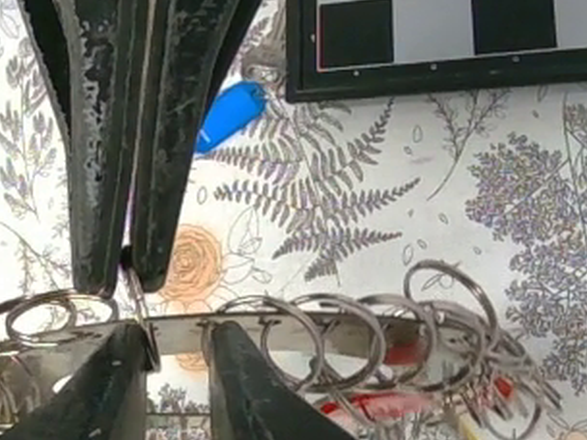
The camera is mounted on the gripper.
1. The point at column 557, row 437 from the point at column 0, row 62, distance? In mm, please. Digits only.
348
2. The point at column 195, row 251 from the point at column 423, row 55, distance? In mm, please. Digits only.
144
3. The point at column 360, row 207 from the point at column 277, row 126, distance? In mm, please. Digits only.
61
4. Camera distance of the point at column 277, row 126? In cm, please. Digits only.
42.7
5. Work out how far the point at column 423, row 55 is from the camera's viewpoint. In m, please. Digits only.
0.402
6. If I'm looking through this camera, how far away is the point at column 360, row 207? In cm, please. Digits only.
40.8
